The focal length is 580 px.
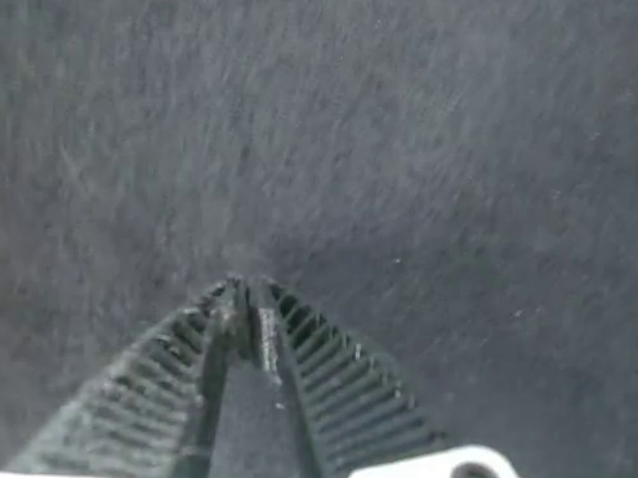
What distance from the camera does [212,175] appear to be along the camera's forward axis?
0.134 metres

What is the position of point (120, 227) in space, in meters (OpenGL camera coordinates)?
(-0.046, 0.003, -0.134)

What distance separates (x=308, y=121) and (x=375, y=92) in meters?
0.017

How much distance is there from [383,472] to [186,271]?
7.5 cm

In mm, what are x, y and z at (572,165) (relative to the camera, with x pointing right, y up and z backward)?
(61, 18, -143)

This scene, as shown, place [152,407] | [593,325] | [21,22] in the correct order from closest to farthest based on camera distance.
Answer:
[152,407], [21,22], [593,325]

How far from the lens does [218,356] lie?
0.109 m

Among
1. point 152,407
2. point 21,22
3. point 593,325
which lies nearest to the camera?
point 152,407

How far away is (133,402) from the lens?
90 millimetres

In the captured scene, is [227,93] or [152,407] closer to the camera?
[152,407]

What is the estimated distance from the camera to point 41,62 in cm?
12.8

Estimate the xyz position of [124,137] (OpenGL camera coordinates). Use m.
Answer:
(-0.044, 0.023, -0.131)

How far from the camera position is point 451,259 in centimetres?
14.3

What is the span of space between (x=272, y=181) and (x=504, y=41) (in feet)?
0.208

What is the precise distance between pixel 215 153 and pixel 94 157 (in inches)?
1.08

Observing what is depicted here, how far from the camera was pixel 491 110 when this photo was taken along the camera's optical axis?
140mm

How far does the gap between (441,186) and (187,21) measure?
7.0 centimetres

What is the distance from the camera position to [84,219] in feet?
0.435

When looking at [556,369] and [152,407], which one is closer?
[152,407]

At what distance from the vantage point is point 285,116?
5.31 inches

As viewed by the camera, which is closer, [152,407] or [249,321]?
[152,407]

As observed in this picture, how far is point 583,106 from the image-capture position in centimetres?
14.2
